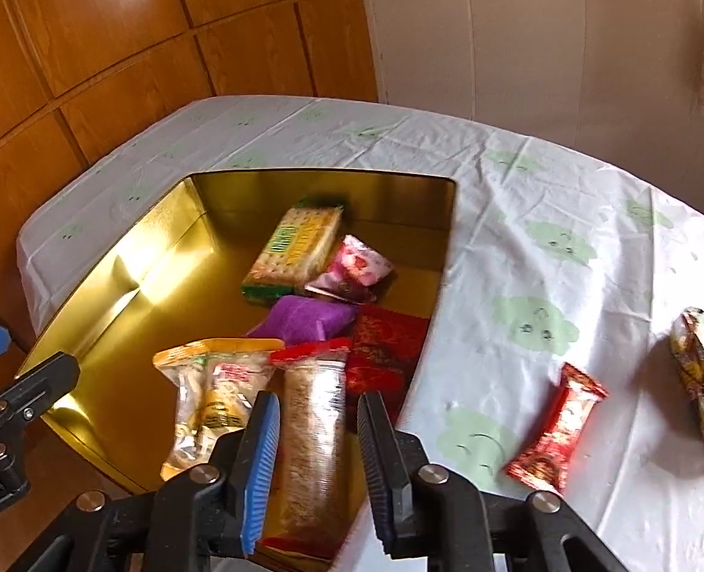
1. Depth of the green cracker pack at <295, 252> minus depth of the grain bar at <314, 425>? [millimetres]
117
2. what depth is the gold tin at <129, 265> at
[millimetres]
310
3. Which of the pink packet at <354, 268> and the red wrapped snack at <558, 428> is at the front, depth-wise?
red wrapped snack
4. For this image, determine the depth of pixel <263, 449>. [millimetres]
88
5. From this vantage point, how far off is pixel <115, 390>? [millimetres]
245
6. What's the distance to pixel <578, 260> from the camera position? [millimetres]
273
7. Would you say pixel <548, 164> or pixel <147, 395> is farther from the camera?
pixel <548, 164>
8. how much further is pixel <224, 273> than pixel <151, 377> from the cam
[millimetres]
69
